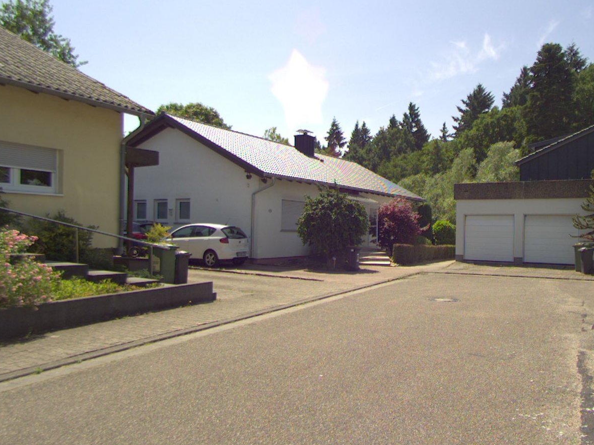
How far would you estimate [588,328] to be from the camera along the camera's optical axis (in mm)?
7521

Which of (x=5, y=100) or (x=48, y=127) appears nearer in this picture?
(x=5, y=100)

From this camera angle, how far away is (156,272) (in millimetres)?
11369

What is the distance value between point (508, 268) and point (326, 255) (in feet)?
22.7

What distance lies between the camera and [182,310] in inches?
344

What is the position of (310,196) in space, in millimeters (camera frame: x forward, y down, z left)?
(19338, -955, -537)

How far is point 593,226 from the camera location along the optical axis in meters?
18.6

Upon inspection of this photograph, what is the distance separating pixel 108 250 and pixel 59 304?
5.14m

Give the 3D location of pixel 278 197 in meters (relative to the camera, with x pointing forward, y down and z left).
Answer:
(21.64, -1.02, 0.76)

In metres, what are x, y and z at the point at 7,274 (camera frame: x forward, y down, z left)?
(6.85, 0.66, 3.73)

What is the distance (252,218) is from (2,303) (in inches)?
548

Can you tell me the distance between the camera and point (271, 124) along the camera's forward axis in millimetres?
64021

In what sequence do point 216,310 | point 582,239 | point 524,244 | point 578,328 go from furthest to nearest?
point 524,244 → point 582,239 → point 216,310 → point 578,328

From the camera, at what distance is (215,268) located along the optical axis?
17242 millimetres

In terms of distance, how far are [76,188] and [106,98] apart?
2064mm

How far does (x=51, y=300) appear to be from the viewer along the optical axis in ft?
24.2

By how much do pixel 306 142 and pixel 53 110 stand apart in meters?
20.2

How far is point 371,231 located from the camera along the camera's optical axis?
26.3m

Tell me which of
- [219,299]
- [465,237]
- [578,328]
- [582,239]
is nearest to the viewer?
[578,328]

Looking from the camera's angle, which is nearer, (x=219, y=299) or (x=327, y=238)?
(x=219, y=299)

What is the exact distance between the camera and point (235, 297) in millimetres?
10362

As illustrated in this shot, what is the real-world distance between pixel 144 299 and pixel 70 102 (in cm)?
525

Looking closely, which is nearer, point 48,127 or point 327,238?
point 48,127
